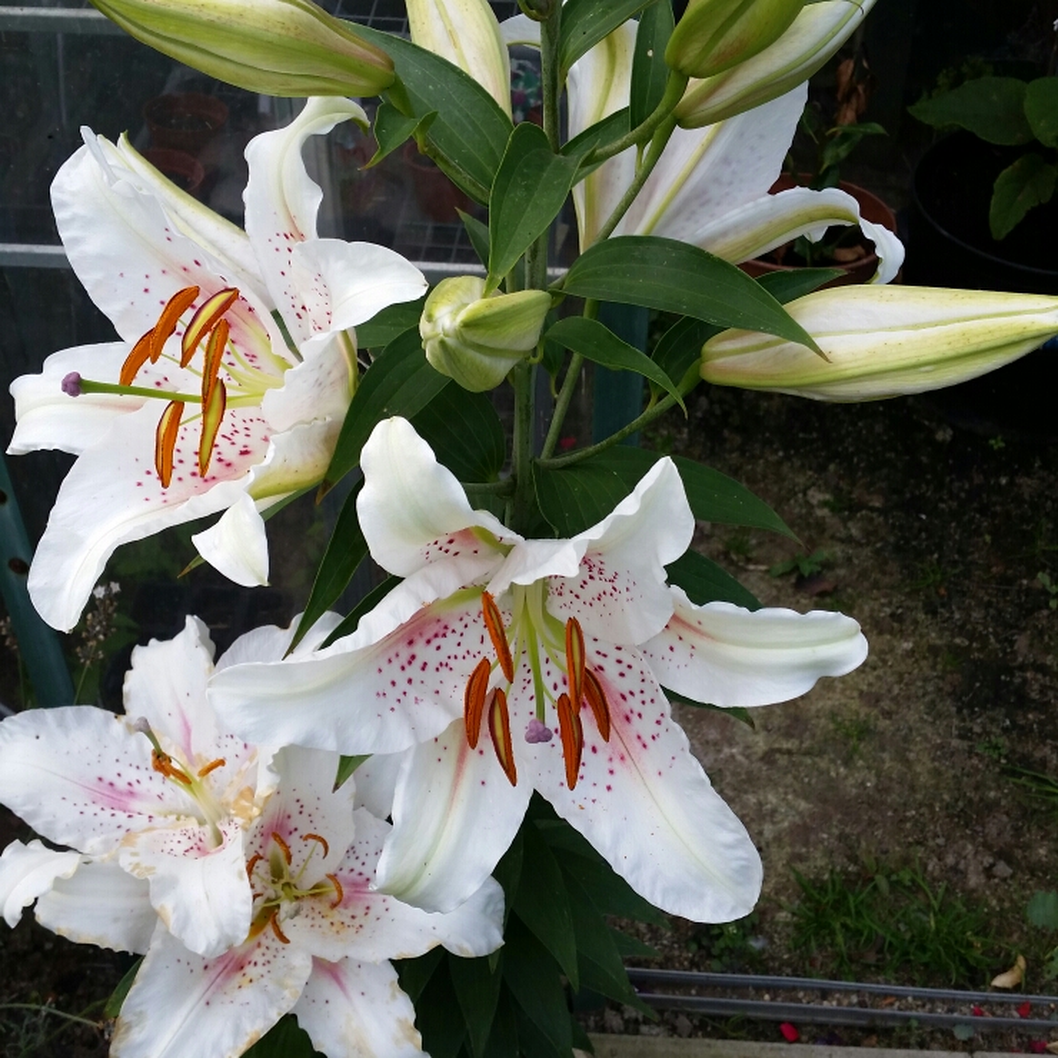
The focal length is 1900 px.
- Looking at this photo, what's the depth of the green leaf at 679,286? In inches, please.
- Estimated at 23.0 in.
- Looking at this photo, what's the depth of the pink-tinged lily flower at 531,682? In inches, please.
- Estimated at 24.9 in.
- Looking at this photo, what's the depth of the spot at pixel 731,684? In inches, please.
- Estimated at 23.3 in.
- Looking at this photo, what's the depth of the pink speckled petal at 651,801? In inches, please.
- Estimated at 24.0 in.
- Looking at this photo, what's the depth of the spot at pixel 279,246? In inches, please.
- Estimated at 23.8 in.
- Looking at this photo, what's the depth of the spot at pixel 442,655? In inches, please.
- Estimated at 23.8 in.
